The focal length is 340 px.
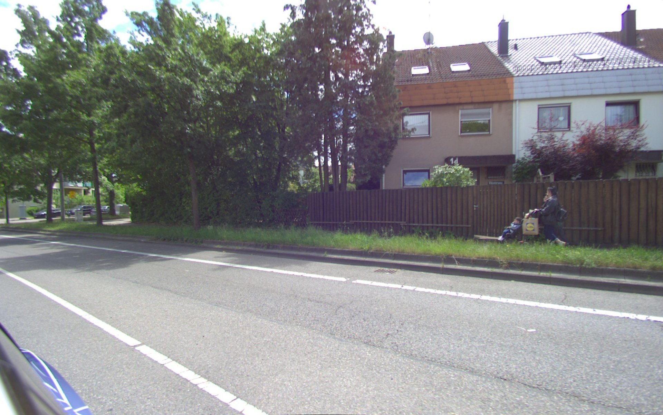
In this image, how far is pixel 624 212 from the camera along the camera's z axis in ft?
28.7

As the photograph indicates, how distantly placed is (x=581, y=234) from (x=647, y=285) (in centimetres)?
396

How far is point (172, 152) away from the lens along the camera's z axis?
1454 centimetres

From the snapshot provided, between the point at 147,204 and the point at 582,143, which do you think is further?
the point at 147,204

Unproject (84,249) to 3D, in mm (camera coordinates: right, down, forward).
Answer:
(-10076, 1746, 14375)

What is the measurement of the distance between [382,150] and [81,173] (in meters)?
26.5

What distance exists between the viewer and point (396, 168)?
1703 centimetres

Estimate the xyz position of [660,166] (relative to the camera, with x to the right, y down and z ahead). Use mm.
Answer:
(14373, -1653, 14846)

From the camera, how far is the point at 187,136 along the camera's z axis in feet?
45.5

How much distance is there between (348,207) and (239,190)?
7035 mm

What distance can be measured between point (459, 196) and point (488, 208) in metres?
0.96

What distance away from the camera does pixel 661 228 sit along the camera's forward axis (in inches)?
328

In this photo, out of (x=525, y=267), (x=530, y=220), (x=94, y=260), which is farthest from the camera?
(x=94, y=260)

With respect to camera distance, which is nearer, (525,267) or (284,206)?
(525,267)

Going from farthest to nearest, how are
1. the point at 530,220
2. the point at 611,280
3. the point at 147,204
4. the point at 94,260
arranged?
the point at 147,204
the point at 94,260
the point at 530,220
the point at 611,280

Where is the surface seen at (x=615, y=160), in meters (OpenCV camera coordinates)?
(10.89, -1.65, 12.98)

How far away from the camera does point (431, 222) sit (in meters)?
11.9

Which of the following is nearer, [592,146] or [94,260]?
[94,260]

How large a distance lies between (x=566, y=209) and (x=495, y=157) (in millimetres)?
7125

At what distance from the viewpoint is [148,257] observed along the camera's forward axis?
448 inches

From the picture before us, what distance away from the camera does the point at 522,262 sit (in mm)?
7054

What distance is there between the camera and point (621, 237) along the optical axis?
28.8 ft

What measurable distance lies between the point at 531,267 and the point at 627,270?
1.48m
